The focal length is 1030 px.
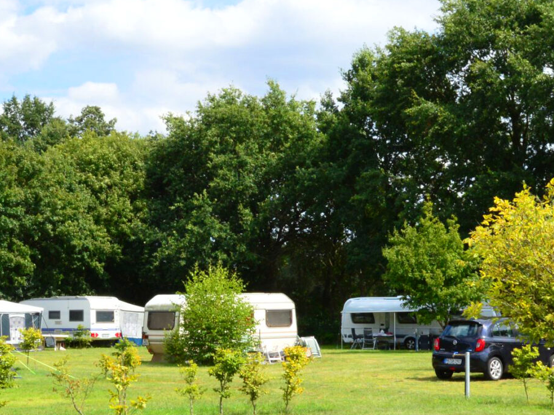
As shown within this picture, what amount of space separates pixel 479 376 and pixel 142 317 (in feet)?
75.3

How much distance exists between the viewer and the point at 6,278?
48.5 m

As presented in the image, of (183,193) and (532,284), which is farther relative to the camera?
(183,193)

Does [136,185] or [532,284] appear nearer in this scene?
[532,284]

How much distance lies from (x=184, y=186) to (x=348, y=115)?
1053cm

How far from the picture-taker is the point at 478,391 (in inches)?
841

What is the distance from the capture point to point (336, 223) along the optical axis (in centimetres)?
5149

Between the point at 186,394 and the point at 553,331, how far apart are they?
984cm

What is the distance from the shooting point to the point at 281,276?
5368 cm

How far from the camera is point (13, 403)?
19.1m

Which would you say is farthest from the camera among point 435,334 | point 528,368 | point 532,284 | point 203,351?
point 435,334

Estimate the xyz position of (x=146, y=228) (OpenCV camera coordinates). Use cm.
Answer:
(-672, 106, 5276)

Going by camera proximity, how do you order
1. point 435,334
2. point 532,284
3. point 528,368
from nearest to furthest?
point 532,284
point 528,368
point 435,334

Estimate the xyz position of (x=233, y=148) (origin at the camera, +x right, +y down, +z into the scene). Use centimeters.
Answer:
(-226, -304, 5279)

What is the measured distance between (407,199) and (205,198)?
1133 cm

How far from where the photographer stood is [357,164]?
154ft

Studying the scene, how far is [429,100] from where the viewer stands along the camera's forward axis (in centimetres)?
4439

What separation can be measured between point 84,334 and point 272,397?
2500 centimetres

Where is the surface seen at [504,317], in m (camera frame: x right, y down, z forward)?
(1.56, 0.76, 7.17)

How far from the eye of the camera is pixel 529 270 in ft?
22.6

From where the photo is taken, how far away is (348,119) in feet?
156

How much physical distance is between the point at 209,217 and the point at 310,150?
231 inches

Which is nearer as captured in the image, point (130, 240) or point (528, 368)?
point (528, 368)
